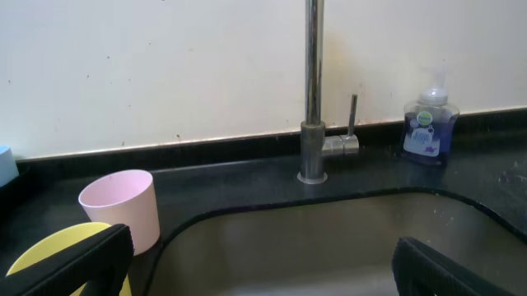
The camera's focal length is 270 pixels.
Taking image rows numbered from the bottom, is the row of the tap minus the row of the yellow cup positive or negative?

positive

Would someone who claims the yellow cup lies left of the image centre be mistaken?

no

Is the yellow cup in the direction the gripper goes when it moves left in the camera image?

yes

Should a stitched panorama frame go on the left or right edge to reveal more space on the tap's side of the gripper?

right

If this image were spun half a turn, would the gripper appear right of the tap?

yes

